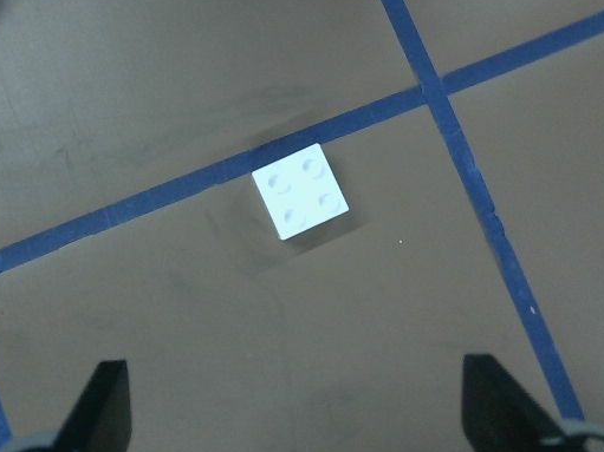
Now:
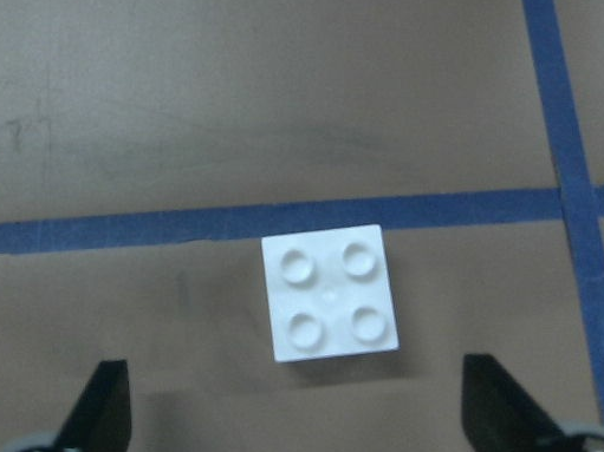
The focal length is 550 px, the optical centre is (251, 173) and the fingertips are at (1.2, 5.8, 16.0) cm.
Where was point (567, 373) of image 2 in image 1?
[451, 194]
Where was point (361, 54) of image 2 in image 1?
[274, 35]
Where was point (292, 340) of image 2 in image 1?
[288, 226]
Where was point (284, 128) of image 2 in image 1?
[240, 99]
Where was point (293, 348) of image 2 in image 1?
[290, 230]
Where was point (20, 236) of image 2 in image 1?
[95, 221]
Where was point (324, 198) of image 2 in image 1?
[280, 136]
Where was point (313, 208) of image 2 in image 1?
[275, 144]
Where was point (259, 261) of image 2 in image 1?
[253, 187]
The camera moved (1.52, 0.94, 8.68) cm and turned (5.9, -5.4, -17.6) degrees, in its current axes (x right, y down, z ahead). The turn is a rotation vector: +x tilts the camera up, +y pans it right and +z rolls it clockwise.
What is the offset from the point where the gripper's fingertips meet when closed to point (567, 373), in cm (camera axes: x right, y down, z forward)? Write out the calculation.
Same point in image 1: (451, 194)
Lens distortion: small
Without the rotation = (451, 194) rotated by (-5.9, 5.4, 17.6) degrees = (489, 324)
Disparity in x = 489 - 567 = -78 px
Pixels from centre = 489 - 251 = 238 px
Depth = (focal length · move right - pixels from centre · move ahead) / disparity = (550 · 1.52 - 238 · 8.68) / (-78) = (836 - 2065.84) / (-78) = -1229.84 / (-78) = 15.8 cm
Right of the camera = (x - centre x) · depth / focal length = (567 - 251) · 15.8 / 550 = 9.1 cm
Down from the camera = (y - centre y) · depth / focal length = (373 - 173) · 15.8 / 550 = 5.7 cm
From the fingertips = (right, down, depth) - fingertips = (9.1, 5.7, 15.8) - (1.2, 5.8, 16.0) = (7.9, -0.1, -0.2) cm
Would closing now pinch that exact spot? no
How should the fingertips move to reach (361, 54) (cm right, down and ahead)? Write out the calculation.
Same point in image 1: (274, 35)
Lens distortion: small
Without the rotation = (274, 35) rotated by (-5.9, 5.4, 17.6) degrees = (357, 113)
Disparity in y = 113 - 54 = 59 px
Pixels from centre = 113 - 173 = -60 px
Depth = (focal length · move down - pixels from centre · move ahead) / disparity = (550 · 0.94 - (-60) · 8.68) / 59 = (517 - (-520.8)) / 59 = 1037.8 / 59 = 17.6 cm
Right of the camera = (x - centre x) · depth / focal length = (361 - 251) · 17.6 / 550 = 3.5 cm
Down from the camera = (y - centre y) · depth / focal length = (54 - 173) · 17.6 / 550 = -3.8 cm
From the fingertips = (right, down, depth) - fingertips = (3.5, -3.8, 17.6) - (1.2, 5.8, 16.0) = (2.3, -9.6, 1.6) cm
Would closing now pinch that exact spot? no
